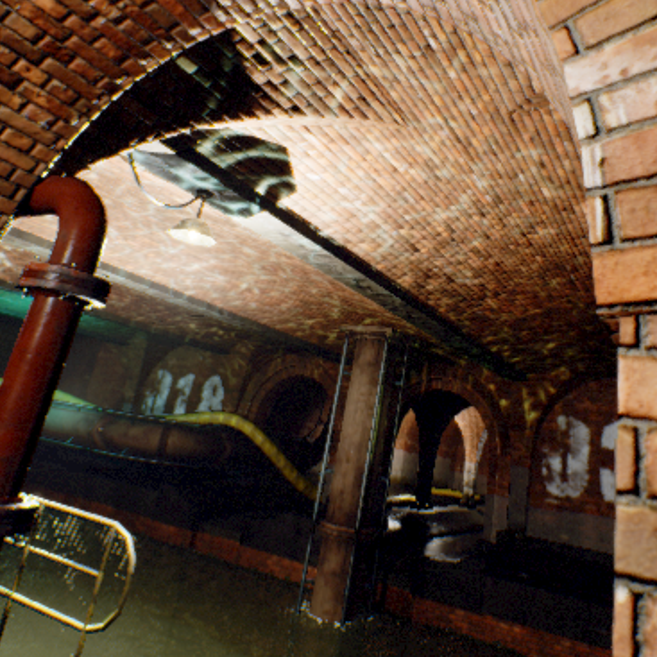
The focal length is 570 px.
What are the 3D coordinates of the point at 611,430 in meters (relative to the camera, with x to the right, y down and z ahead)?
(7.10, 2.48, 14.10)

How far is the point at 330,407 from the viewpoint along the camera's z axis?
24576 millimetres

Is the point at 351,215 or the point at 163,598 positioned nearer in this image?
the point at 351,215

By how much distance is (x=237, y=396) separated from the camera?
20536 millimetres

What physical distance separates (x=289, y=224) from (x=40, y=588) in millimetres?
18513

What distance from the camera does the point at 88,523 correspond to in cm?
1991

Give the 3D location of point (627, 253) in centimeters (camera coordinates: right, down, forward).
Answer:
(43, -11, 76)

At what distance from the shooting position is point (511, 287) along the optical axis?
327 inches

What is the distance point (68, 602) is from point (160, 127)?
1903cm

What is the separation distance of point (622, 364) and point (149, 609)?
19.2 meters

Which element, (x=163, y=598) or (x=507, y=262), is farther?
(x=163, y=598)

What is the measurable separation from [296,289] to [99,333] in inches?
513

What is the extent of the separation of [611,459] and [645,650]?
1511 cm

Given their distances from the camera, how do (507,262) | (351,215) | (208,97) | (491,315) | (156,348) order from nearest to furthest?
(208,97), (351,215), (507,262), (491,315), (156,348)

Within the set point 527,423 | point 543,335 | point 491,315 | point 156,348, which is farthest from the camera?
point 156,348

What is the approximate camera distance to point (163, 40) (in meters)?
2.70

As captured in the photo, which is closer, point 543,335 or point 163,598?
point 543,335

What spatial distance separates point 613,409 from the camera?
14172 millimetres

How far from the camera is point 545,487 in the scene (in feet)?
48.3

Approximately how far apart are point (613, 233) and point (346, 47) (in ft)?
11.3

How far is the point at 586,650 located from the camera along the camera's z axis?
11.6 metres

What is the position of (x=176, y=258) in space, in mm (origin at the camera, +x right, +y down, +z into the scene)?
(-2532, -1268, 10077)

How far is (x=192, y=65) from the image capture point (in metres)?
3.72
